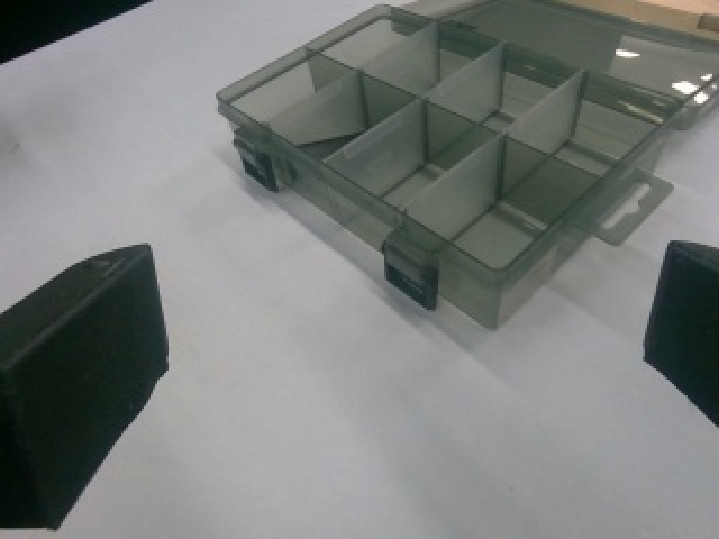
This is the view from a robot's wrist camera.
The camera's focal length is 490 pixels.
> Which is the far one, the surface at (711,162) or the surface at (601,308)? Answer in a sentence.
Of the surface at (711,162) and the surface at (601,308), the one farther from the camera is the surface at (711,162).
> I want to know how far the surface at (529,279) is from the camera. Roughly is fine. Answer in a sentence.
The surface at (529,279) is at a depth of 7 inches.
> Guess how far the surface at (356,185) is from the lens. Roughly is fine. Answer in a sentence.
The surface at (356,185) lies at roughly 8 inches from the camera.
